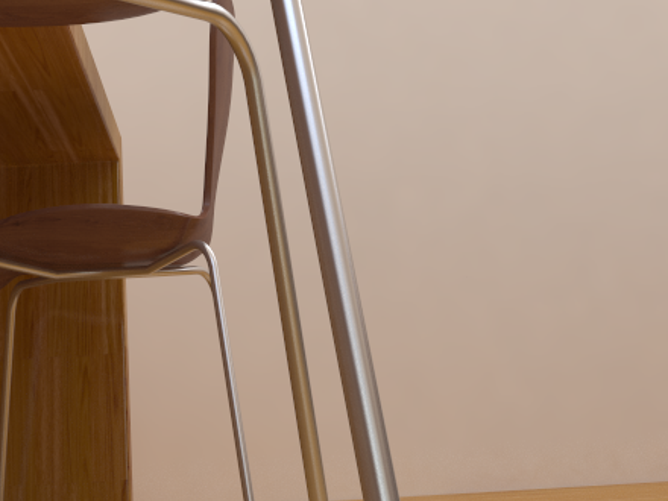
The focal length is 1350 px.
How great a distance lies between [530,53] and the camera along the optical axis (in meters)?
2.96

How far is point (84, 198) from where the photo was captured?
208 centimetres

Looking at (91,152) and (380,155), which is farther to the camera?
(380,155)

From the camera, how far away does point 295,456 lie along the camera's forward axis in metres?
2.80

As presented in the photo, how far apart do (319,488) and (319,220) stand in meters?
0.38

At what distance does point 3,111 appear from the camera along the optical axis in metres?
1.76

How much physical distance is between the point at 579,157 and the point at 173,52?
0.91 m

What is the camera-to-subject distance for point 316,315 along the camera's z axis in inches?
112

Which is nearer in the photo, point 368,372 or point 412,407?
point 368,372

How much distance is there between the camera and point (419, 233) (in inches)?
114

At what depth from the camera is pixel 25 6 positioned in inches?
29.9

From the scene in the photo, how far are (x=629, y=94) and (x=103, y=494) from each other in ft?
5.05

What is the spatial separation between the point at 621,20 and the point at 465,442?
99 centimetres

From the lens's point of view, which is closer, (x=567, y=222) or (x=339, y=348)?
(x=339, y=348)

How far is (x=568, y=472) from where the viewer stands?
2833 millimetres

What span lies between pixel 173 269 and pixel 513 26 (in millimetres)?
1394

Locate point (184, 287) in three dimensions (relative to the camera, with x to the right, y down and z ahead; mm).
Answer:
(-314, 77, 2834)

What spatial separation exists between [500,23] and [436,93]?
0.22m

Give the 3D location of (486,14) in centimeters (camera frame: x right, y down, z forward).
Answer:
(34, -52, 297)

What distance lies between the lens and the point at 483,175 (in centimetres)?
292

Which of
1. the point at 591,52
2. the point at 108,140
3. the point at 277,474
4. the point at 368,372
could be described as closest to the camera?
the point at 368,372

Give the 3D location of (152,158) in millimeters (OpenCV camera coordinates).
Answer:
(-389, -197, 2869)

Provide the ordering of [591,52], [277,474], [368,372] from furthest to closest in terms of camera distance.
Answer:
[591,52]
[277,474]
[368,372]
